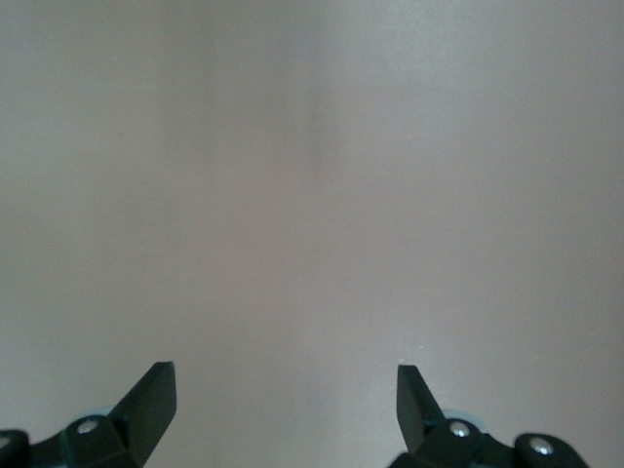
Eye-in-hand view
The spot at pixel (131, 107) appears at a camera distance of three hundred seventy millimetres.
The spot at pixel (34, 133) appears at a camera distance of three hundred seventy-nine millimetres.
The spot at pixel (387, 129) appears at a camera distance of three hundred fifty-three millimetres.
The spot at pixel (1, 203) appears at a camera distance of three hundred eighty-seven millimetres.
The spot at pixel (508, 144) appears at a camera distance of three hundred forty-six millimetres.
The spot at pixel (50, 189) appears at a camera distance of three hundred eighty-two millimetres.
